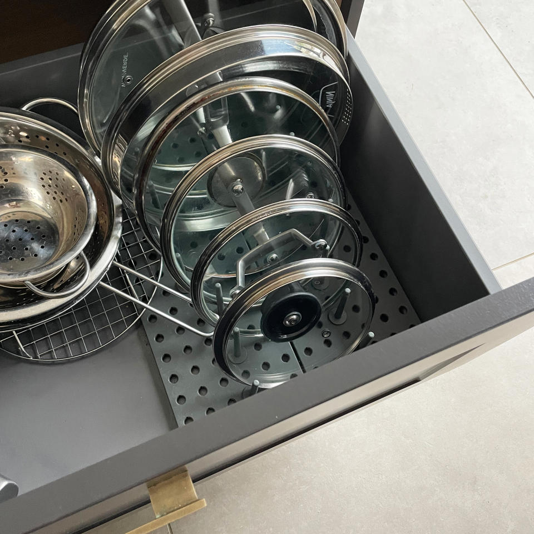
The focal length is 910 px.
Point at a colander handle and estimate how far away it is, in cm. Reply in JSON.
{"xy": [66, 291], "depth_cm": 105.1}
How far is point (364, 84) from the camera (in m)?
1.100
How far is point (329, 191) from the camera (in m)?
1.076
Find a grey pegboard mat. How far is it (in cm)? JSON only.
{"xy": [222, 390], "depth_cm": 115.3}
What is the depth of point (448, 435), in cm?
134.7
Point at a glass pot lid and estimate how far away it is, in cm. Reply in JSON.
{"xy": [226, 66], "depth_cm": 93.0}
